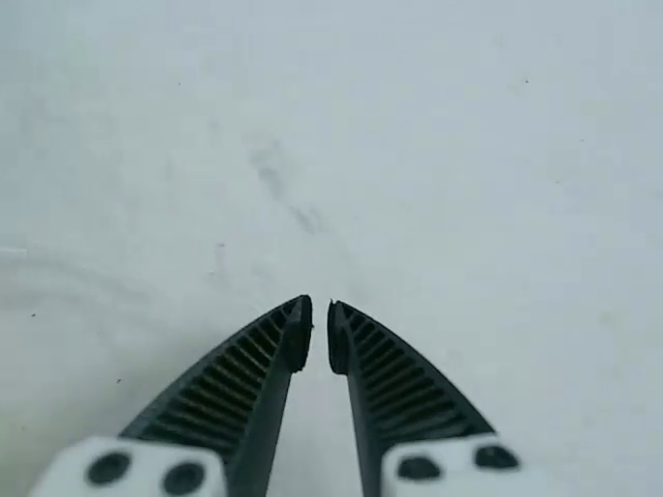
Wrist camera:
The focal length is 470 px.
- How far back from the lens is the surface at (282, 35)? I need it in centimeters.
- Maybe 23.1 cm.
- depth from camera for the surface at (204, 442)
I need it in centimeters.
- Maybe 8.5 cm.
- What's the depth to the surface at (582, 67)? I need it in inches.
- It's 10.3 in away.
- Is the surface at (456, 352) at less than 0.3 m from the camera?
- yes
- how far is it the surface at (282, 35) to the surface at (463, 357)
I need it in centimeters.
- Around 17.3 cm, point to point.
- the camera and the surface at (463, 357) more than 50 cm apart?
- no
